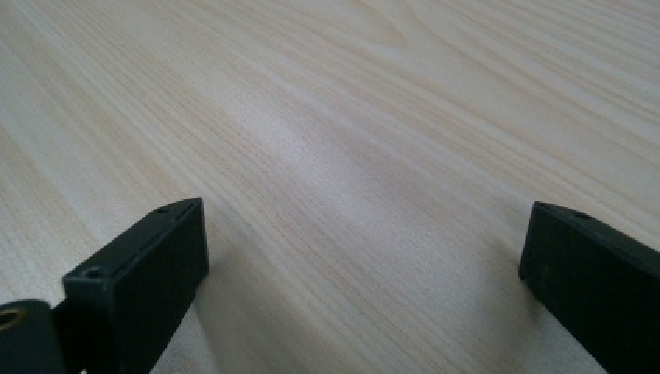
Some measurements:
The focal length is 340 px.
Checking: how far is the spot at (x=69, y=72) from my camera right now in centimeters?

13.5

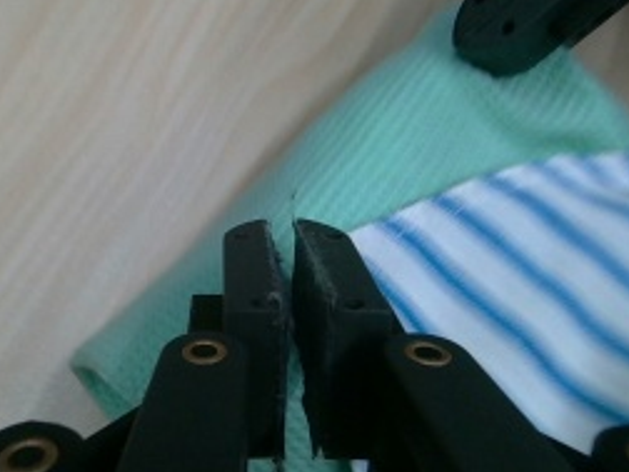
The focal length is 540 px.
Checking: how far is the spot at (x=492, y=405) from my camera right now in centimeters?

6.4

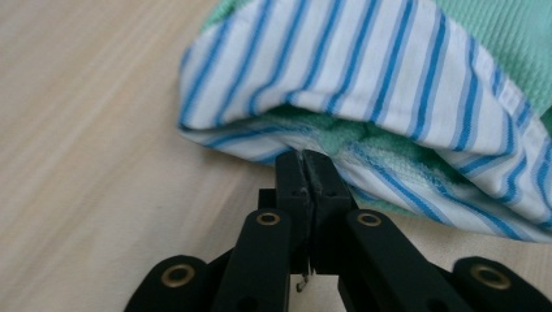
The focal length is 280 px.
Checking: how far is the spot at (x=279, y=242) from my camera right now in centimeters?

6.1

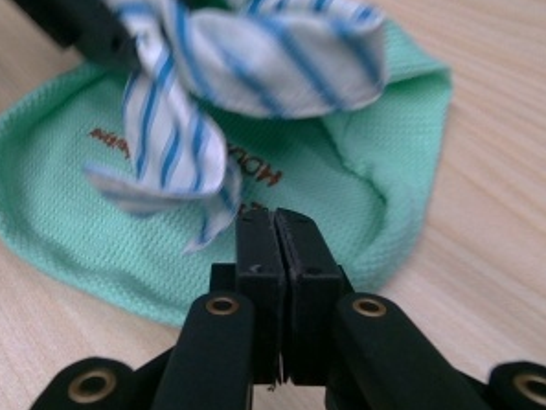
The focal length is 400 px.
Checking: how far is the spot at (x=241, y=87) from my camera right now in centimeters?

9.9

